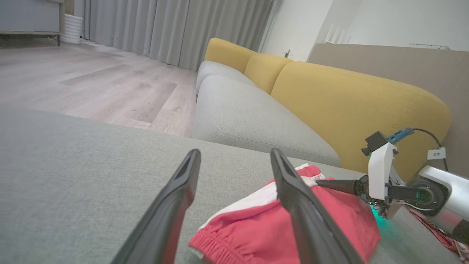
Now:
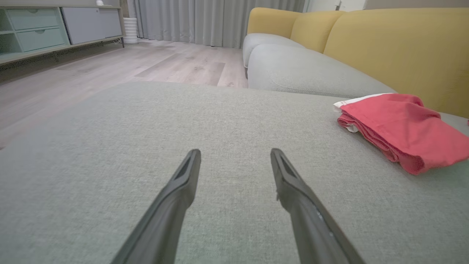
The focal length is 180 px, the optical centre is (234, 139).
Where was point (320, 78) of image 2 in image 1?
[262, 126]
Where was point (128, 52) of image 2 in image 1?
[62, 52]
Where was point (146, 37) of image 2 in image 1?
[92, 40]
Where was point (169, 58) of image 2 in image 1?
[113, 68]
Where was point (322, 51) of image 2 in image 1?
[270, 92]
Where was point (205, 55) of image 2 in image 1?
[156, 72]
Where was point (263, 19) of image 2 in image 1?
[221, 50]
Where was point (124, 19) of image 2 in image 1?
[66, 16]
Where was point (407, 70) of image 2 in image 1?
[339, 126]
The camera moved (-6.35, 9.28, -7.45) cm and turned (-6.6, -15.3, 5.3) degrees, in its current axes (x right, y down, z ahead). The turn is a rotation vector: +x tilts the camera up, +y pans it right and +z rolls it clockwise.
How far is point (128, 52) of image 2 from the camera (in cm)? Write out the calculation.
Match in image 1: (62, 52)
Lens distortion: too large to triangulate
Depth ≈ 229.5 cm
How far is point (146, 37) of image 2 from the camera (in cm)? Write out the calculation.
Match in image 1: (92, 40)
Lens distortion: too large to triangulate
Depth ≈ 335.2 cm
